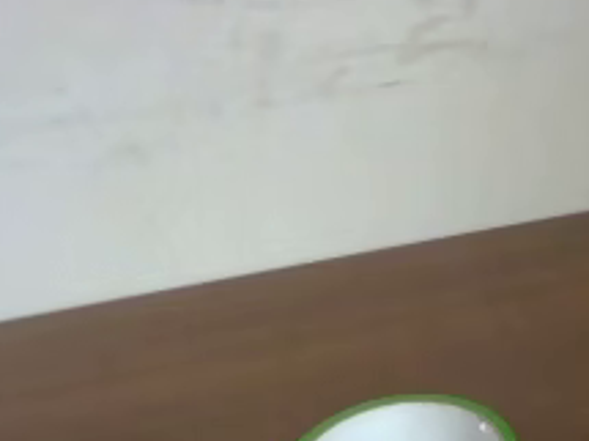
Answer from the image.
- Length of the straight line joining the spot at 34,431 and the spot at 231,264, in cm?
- Approximately 18.6 cm.
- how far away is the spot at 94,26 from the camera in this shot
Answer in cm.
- Approximately 58.4 cm.
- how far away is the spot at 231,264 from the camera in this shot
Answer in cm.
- Approximately 64.1 cm.
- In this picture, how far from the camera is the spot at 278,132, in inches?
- Approximately 24.0 in.
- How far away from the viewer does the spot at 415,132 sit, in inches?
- Approximately 24.0 in.
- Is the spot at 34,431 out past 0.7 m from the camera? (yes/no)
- No.
